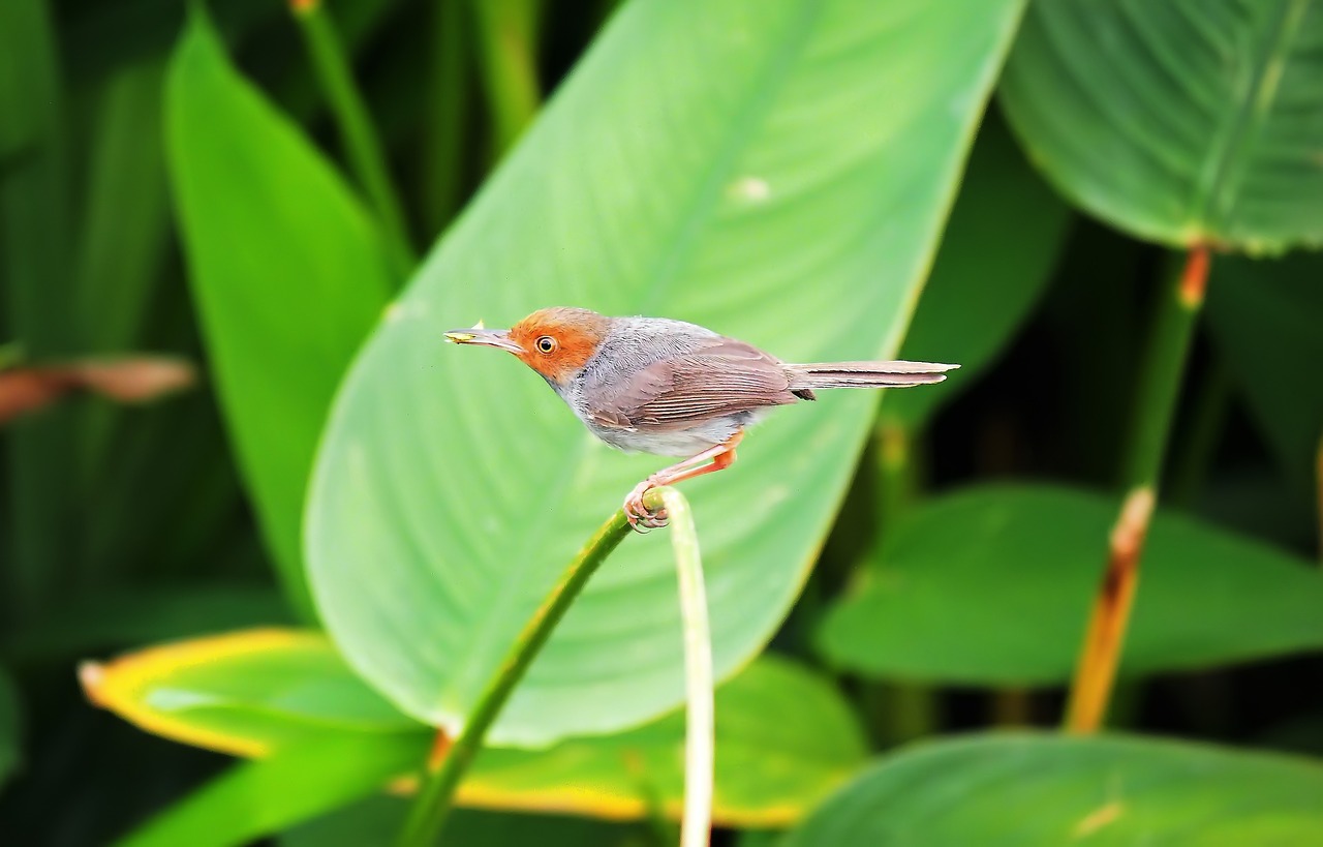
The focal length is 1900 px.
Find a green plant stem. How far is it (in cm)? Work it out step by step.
Position in the image: (1137, 491)
Edges: (1081, 729), (1196, 245)
Size in the image = √((1196 − 1081)² + (729 − 245)²) = 497 px
Actual size ≈ 14.9 cm
Distance from the camera = focal length × actual size ÷ size in the image = 1900 × 14.9 ÷ 497 = 57.0 cm
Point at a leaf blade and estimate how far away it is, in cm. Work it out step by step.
Position in the image: (266, 277)
Edges: (197, 12), (308, 615)
Size in the image = √((308 − 197)² + (615 − 12)²) = 613 px
Actual size ≈ 18.9 cm
Distance from the camera = focal length × actual size ÷ size in the image = 1900 × 18.9 ÷ 613 = 58.6 cm
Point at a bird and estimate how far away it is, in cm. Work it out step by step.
Position in the image: (675, 386)
Edges: (444, 334), (945, 377)
Size in the image = √((945 − 444)² + (377 − 334)²) = 503 px
Actual size ≈ 9.9 cm
Distance from the camera = focal length × actual size ÷ size in the image = 1900 × 9.9 ÷ 503 = 37.4 cm
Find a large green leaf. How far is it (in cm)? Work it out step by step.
Position in the image: (573, 773)
Edges: (86, 683), (854, 767)
Size in the image = √((854 − 86)² + (767 − 683)²) = 773 px
Actual size ≈ 23.0 cm
Distance from the camera = focal length × actual size ÷ size in the image = 1900 × 23.0 ÷ 773 = 56.5 cm
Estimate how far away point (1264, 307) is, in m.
0.707
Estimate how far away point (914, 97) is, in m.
0.519
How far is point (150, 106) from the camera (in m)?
0.773
